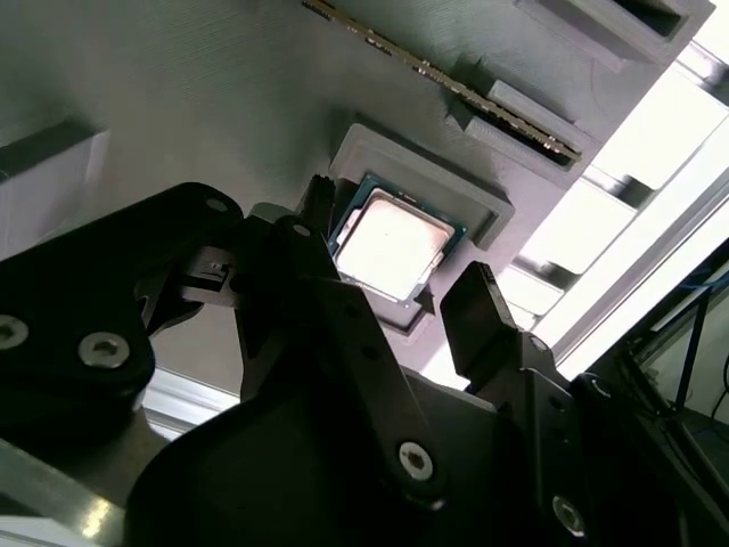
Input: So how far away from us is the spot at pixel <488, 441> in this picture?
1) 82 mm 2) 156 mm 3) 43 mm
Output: 1)
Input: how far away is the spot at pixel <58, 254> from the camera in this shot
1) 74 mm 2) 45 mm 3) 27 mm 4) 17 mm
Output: 1)
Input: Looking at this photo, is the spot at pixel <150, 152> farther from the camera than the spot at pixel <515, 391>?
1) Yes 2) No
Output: 1)
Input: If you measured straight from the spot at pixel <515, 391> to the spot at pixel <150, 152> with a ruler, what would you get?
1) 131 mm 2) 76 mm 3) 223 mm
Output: 1)
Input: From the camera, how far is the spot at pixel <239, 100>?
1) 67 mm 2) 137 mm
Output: 2)
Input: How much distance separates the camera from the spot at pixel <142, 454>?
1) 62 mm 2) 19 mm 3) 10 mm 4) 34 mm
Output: 1)
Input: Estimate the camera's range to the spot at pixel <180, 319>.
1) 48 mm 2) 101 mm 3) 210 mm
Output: 2)
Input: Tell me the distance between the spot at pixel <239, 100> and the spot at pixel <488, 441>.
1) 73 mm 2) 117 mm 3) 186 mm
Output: 2)
